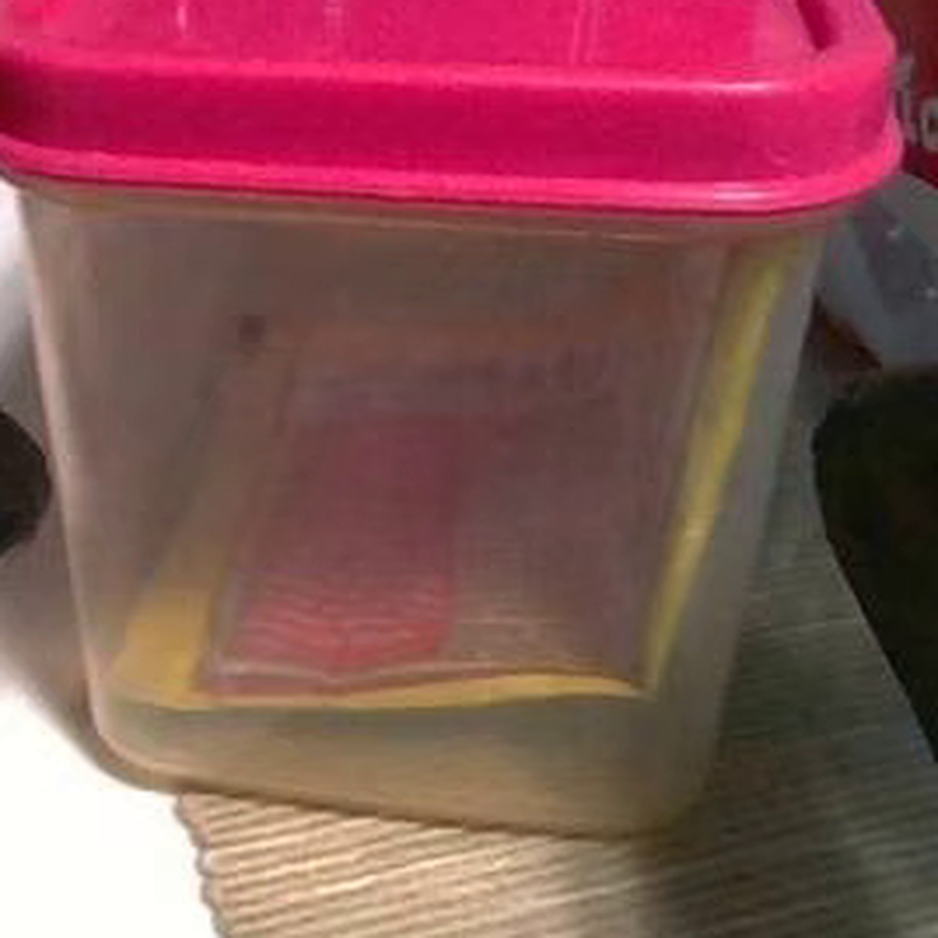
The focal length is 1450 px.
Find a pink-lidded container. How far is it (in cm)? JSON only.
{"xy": [432, 148], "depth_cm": 9.4}
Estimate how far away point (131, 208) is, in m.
0.100
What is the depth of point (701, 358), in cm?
9.9
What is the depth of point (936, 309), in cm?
14.5
